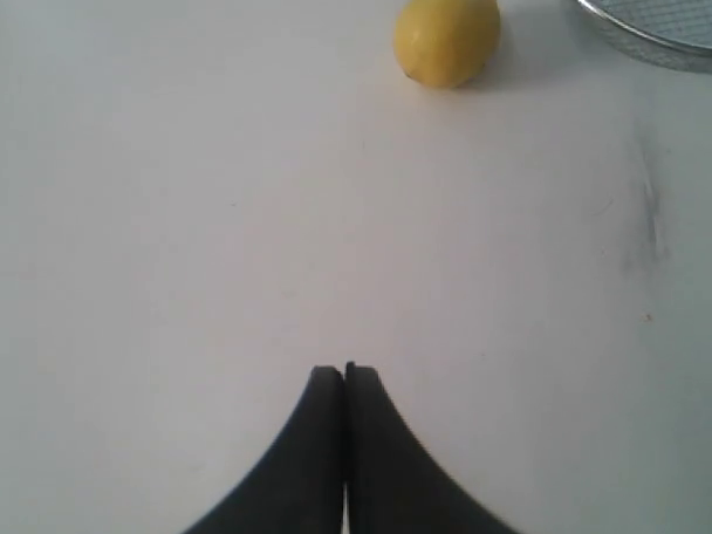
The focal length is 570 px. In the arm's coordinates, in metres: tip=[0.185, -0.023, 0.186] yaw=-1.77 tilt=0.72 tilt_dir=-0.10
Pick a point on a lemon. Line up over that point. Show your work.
Lemon: at (447, 41)
Going straight down, the gripper lands at: (371, 446)
Offset right in the image: about 0.048 m
Offset up in the image: about 0.209 m
Image right, in the arm's axes = (cos(yaw), sin(yaw)) = (cos(-1.77), sin(-1.77)) = (-0.198, -0.980)
Image up, in the arm's axes = (-sin(yaw), cos(yaw)) = (0.980, -0.198)
Move = offset right * image right + offset up * image up = 0.048 * (-0.198, -0.980) + 0.209 * (0.980, -0.198) = (0.195, -0.088) m
Goal = tip + move = (0.185, -0.023) + (0.195, -0.088) = (0.380, -0.111) m
Length of the move = sqrt(0.195^2 + (-0.088)^2) = 0.214 m
Lined up to begin with (within 0.02 m)? 0.214 >= 0.02, so no
